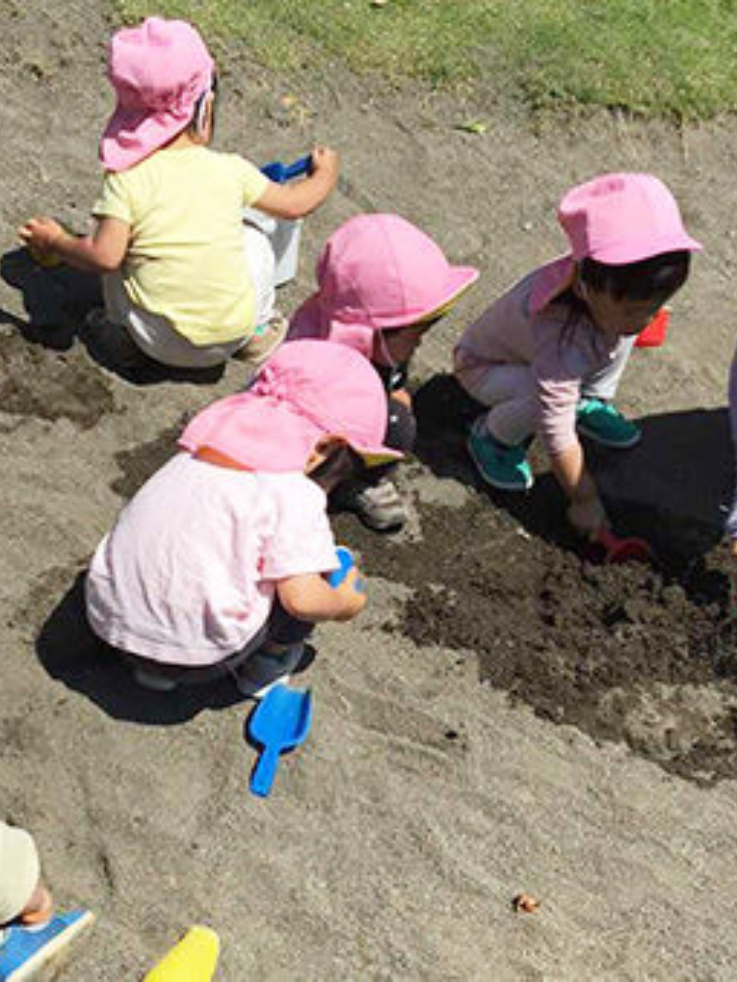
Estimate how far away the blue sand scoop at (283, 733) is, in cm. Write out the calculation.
Endpoints: (311, 691), (249, 786)
True size ≈ 28.5 cm
Size in pixels = √((311 − 249)² + (786 − 691)²) = 113 px
Focal length ≈ 1510 px
Depth = focal length × true size ÷ size in pixels = 1510 × 28.5 ÷ 113 = 380.8 cm
